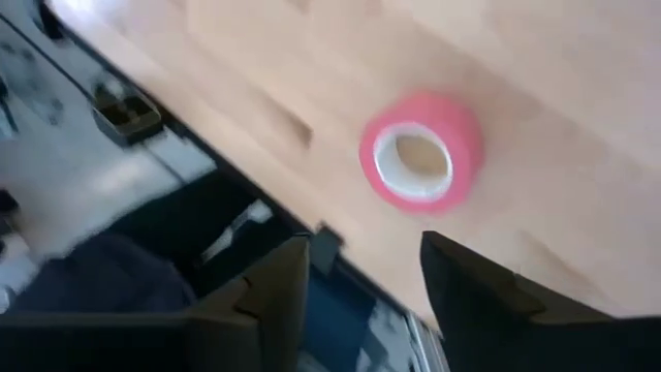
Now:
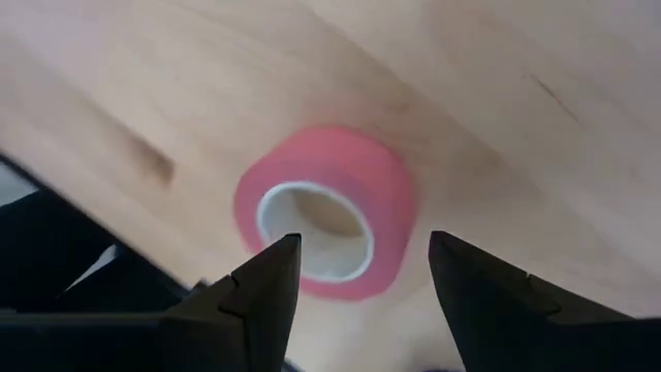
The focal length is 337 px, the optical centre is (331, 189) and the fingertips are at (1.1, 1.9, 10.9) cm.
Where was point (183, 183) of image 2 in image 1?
[318, 144]
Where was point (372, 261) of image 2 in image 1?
[452, 184]
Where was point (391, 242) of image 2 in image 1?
[465, 170]
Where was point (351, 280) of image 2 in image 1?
[436, 197]
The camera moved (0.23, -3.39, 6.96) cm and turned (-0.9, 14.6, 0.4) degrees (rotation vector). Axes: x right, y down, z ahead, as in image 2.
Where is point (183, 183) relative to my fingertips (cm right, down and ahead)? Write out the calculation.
Match in image 1: (318, 144)
Lens distortion: small
With the camera's turn undone = (318, 144) rotated by (0.9, -14.6, -0.4) degrees = (229, 137)
Disparity in x = 229 - 183 = 46 px
Pixels from centre = 229 - 331 = -102 px
Depth = (focal length * move right - pixels from centre * move ahead) / disparity = (337 * 0.23 - (-102) * 6.96) / 46 = (77.51 - (-709.92)) / 46 = 787.43 / 46 = 17.1 cm
Right of the camera = (x - centre x) * depth / focal length = (183 - 331) * 17.1 / 337 = -7.5 cm
Down from the camera = (y - centre y) * depth / focal length = (183 - 189) * 17.1 / 337 = -0.3 cm
From the fingertips = (right, down, depth) - fingertips = (-7.5, -0.3, 17.1) - (1.1, 1.9, 10.9) = (-8.6, -2.2, 6.2) cm
Would closing now pinch that exact spot? no
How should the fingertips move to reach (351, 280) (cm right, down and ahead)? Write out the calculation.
Match in image 1: (436, 197)
Lens distortion: small
With the camera's turn undone = (436, 197) rotated by (0.9, -14.6, -0.4) degrees = (347, 191)
Disparity in y = 191 - 280 = -89 px
Pixels from centre = 191 - 189 = 2 px
Depth = (focal length * move down - pixels from centre * move ahead) / disparity = (337 * (-3.39) - 2 * 6.96) / (-89) = (-1142.43 - 13.92) / (-89) = -1156.35 / (-89) = 13.0 cm
Right of the camera = (x - centre x) * depth / focal length = (351 - 331) * 13.0 / 337 = 0.8 cm
Down from the camera = (y - centre y) * depth / focal length = (280 - 189) * 13.0 / 337 = 3.5 cm
From the fingertips = (right, down, depth) - fingertips = (0.8, 3.5, 13.0) - (1.1, 1.9, 10.9) = (-0.3, 1.6, 2.1) cm
Would closing now pinch that exact spot? no
